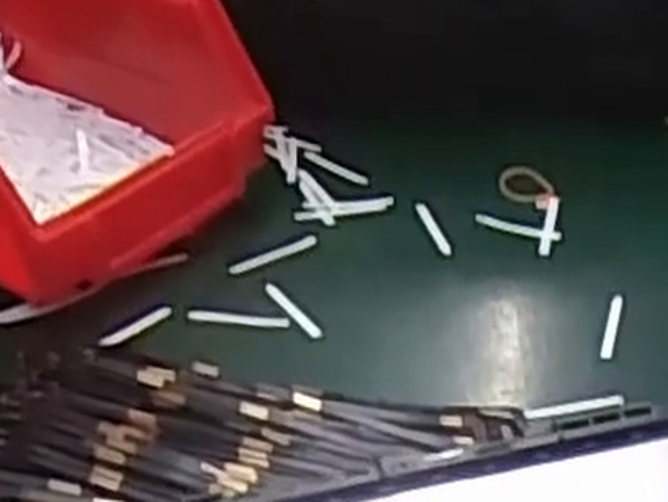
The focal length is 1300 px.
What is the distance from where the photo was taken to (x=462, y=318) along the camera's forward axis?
1.356 ft

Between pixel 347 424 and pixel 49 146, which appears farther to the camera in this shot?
pixel 49 146

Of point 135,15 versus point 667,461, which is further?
point 135,15

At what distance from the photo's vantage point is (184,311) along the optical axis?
421 millimetres

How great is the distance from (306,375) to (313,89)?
14.1 centimetres

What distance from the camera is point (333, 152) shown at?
499 mm

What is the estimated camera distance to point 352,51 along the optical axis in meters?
0.50

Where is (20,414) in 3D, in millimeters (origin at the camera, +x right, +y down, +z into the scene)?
(-87, 46, 379)

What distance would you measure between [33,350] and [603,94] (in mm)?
234

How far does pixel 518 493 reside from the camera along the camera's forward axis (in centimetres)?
20.9

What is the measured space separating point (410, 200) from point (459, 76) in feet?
0.22

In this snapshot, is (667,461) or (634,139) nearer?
(667,461)

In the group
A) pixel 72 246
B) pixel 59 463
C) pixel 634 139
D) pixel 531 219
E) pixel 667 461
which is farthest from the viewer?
pixel 634 139

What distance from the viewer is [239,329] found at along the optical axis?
417 millimetres

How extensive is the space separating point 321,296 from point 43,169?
0.11 meters

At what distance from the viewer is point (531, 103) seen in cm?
50.3

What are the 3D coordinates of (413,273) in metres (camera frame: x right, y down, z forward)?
(0.027, 0.008, 0.438)

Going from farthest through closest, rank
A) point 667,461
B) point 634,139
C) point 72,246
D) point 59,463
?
point 634,139, point 72,246, point 59,463, point 667,461

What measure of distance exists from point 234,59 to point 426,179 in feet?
0.26

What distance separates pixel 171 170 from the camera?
42.5 centimetres

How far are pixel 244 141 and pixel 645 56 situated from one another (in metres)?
0.16

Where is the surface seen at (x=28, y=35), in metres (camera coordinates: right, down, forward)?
(-0.114, -0.082, 0.515)

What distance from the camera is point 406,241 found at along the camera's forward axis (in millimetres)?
454
